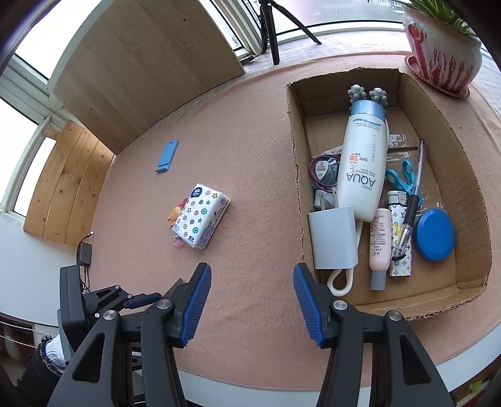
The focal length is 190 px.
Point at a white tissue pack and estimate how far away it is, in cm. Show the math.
Location: (202, 212)
Edge pixels: (185, 242), (214, 189)
Span in the image = sqrt((214 - 185)**2 + (242 - 189)**2) = 60 px
True span ~ 7.6 cm
Distance from the camera = focal length * true span / span in the image = 190 * 7.6 / 60 = 24.1 cm
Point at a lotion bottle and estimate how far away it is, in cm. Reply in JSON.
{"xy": [362, 166], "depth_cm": 14.7}
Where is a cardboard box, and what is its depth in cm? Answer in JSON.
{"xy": [319, 100], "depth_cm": 21.3}
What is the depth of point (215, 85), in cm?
40.1
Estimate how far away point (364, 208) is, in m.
0.141
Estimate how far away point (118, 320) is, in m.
0.060
